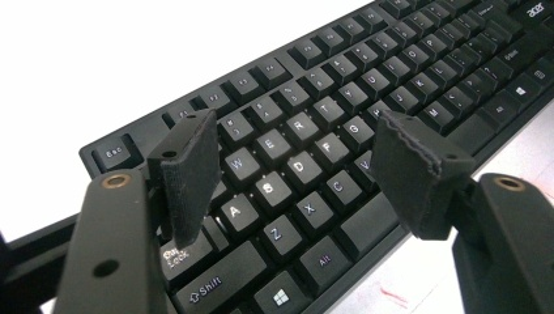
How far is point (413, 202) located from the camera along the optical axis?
70mm

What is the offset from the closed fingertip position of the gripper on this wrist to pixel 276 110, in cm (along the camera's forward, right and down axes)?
(4.5, -0.5, -2.0)

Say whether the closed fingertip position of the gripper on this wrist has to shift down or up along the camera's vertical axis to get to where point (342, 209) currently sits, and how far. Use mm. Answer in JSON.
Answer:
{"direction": "down", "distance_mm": 30}

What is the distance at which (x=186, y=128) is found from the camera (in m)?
0.090

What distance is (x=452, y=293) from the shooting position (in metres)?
0.137

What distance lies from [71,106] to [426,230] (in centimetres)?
19.5

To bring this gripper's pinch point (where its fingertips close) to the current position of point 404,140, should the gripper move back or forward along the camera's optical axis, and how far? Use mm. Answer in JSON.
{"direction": "back", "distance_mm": 35}

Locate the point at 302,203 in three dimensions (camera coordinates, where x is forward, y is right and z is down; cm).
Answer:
(13.2, 1.2, 2.1)

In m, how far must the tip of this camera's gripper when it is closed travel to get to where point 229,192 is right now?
0.042

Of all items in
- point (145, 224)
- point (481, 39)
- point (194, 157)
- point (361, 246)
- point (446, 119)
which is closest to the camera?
point (145, 224)

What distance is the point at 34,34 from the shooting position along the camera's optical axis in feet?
0.632

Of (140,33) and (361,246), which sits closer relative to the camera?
(361,246)

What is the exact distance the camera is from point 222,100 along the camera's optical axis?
0.152 m

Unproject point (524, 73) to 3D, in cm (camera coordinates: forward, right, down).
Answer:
(18.2, 16.0, -5.4)

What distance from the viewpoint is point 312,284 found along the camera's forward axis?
11.9 cm

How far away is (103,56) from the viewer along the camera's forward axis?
0.188m

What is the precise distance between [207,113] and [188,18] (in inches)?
5.77

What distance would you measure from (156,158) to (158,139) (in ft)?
0.251

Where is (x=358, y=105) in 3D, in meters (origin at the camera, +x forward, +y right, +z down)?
(0.159, 0.046, -0.029)

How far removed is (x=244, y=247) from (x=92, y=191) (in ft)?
0.224

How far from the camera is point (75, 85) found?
176 mm

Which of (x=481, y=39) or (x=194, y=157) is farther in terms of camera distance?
(x=481, y=39)

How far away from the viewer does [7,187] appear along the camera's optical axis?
0.144m

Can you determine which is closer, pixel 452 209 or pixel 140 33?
pixel 452 209

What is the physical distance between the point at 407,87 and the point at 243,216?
4.90 inches

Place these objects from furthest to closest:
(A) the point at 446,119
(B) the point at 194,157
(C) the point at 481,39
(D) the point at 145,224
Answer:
(C) the point at 481,39 > (A) the point at 446,119 > (B) the point at 194,157 > (D) the point at 145,224

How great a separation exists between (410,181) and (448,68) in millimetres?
143
